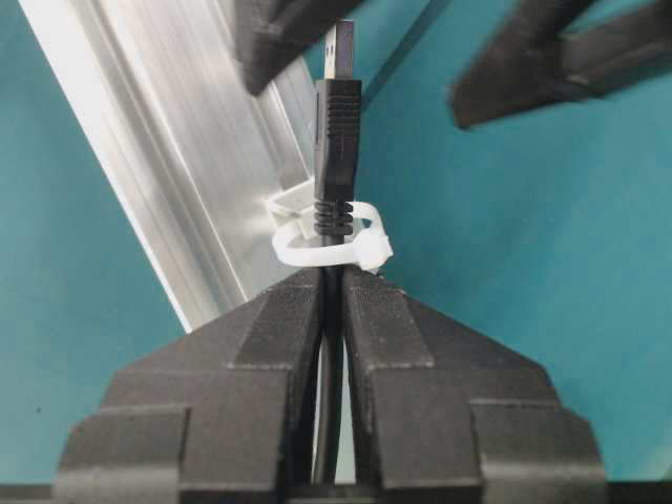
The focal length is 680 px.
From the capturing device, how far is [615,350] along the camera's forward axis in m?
0.282

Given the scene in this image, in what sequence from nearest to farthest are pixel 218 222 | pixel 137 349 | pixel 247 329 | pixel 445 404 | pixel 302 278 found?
pixel 445 404 < pixel 247 329 < pixel 302 278 < pixel 218 222 < pixel 137 349

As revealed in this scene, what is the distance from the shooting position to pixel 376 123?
22.2cm

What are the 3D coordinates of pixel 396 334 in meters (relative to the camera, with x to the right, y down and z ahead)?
(0.010, 0.011, 0.108)

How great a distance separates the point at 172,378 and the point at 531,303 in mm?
198

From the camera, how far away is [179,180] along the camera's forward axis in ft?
0.593

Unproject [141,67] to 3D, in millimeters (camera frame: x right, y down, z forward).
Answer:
(-48, -49, 171)

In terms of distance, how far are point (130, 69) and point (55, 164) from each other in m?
0.041

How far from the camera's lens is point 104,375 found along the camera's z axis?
0.706 ft

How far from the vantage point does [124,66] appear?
169mm

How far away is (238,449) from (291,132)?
0.124m

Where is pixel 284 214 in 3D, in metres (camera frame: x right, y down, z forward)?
(-0.013, -0.013, 0.185)

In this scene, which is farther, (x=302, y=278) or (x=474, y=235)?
(x=474, y=235)

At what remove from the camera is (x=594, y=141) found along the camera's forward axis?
9.85 inches

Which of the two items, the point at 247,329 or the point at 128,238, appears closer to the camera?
the point at 247,329

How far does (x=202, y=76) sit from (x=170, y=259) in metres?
0.049

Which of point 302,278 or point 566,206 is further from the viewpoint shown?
point 566,206

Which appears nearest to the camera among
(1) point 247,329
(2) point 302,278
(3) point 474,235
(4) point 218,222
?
(1) point 247,329

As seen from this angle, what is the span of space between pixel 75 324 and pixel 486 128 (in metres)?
0.149

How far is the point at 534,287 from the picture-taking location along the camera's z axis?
10.26 inches

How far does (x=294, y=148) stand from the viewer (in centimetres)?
19.0

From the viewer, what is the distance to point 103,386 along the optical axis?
216 mm
